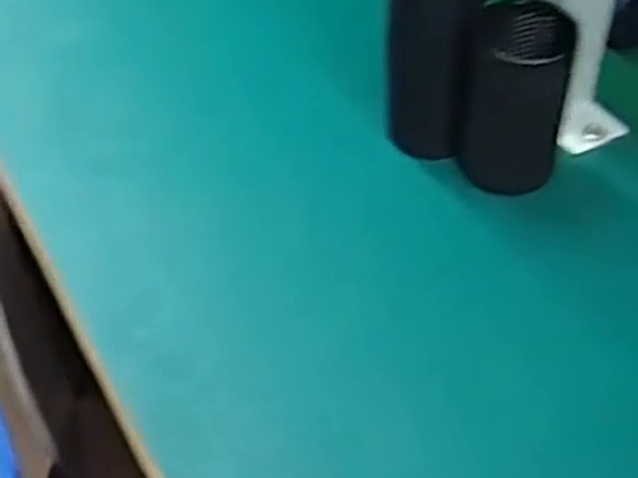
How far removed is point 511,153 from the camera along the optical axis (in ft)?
1.78

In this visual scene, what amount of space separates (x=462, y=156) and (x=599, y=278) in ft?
0.36

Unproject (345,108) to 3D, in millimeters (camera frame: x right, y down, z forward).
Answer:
(17, -86, 602)

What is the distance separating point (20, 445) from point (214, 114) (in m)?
0.44

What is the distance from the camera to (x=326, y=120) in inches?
23.95

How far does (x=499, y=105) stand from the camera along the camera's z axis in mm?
523

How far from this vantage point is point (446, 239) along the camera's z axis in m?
0.56

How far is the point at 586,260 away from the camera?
51.4 centimetres

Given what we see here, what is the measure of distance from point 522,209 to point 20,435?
0.57 meters

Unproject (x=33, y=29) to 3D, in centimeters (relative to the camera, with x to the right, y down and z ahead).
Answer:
(-22.3, -16.4, 69.8)

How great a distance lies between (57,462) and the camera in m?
0.89

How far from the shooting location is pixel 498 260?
538 millimetres

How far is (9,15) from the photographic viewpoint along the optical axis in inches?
27.72

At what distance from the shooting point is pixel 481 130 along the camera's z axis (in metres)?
0.54

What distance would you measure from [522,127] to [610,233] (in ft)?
0.24

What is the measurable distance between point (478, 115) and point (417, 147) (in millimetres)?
61

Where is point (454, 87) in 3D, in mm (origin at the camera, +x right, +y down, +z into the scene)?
(77, -87, 531)
